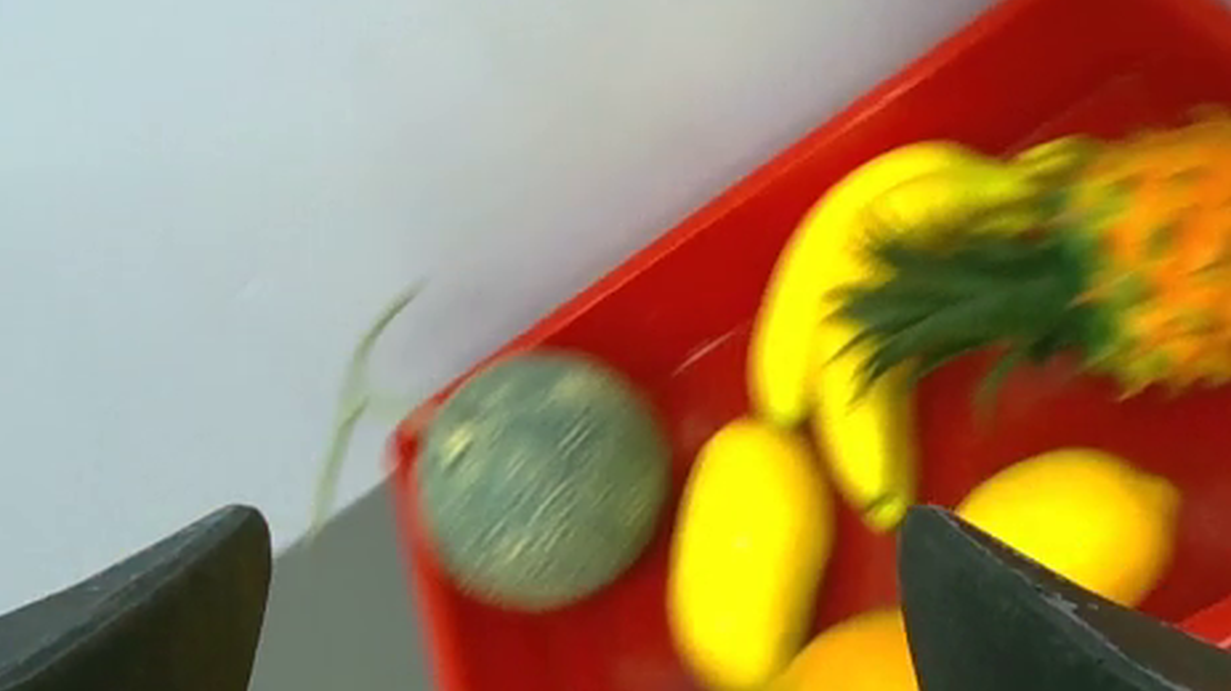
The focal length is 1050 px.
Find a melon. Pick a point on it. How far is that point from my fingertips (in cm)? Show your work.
Where the fingertips would meet: pixel (582, 528), depth ≈ 14.9 cm
Melon: pixel (543, 479), depth ≈ 45.8 cm
Ahead = object depth - fingertip depth = 45.8 - 14.9 = 30.9 cm
Right of the fingertips ≈ -2.5 cm
Down from the fingertips ≈ 2.1 cm
Distance = √(ahead² + right² + down²) = √(30.9² + (-2.5)² + 2.1²) = 31.1 cm
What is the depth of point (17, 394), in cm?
54.0
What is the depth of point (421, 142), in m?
0.500
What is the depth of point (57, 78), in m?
0.428
